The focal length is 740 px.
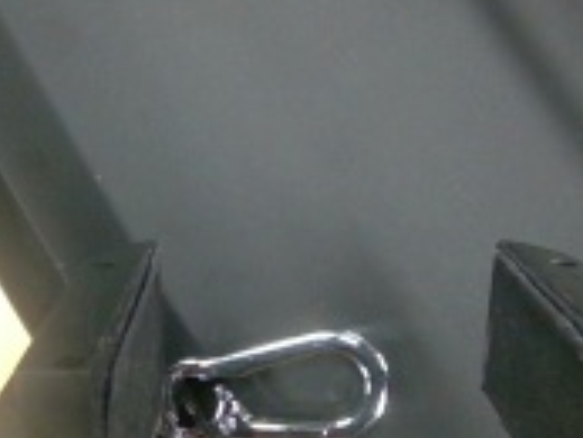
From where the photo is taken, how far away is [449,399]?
0.15 metres

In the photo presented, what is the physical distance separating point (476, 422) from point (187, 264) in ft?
0.23

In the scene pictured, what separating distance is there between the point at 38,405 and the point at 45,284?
0.288ft

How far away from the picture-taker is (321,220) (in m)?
0.15

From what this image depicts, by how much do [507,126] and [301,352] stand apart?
64 mm

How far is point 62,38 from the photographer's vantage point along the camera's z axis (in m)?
0.15

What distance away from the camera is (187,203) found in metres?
0.15

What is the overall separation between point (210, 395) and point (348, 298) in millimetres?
35

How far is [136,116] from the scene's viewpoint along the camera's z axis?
153 mm

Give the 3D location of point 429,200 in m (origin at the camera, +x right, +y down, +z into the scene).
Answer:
(0.029, -0.004, 0.155)

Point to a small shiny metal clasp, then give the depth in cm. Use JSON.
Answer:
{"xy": [291, 389], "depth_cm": 15.2}

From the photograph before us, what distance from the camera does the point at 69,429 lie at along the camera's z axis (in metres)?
0.07

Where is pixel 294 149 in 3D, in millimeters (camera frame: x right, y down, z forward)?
(1, -14, 154)

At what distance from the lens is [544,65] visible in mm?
156

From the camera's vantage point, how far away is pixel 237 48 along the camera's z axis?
0.15m
